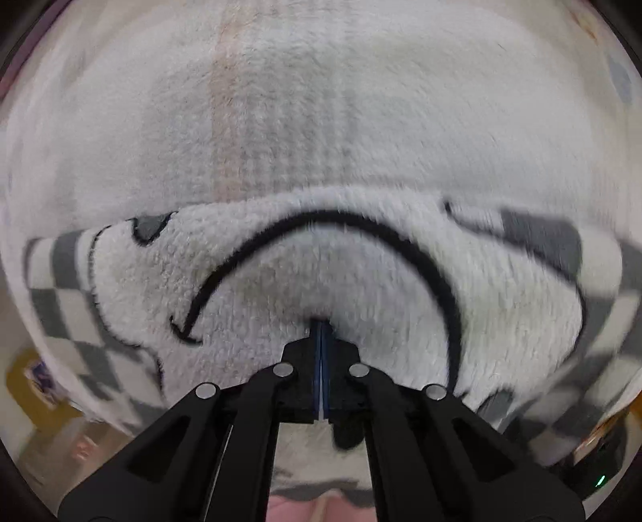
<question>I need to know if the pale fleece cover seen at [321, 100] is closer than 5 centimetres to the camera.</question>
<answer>No</answer>
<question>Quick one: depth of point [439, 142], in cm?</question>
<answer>8.4 centimetres</answer>
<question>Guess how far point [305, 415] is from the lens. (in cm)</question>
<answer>6.4 centimetres</answer>
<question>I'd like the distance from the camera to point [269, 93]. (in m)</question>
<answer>0.085 metres</answer>
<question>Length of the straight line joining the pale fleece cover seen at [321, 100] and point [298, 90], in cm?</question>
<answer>1.1 centimetres</answer>
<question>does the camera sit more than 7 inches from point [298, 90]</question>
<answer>No</answer>
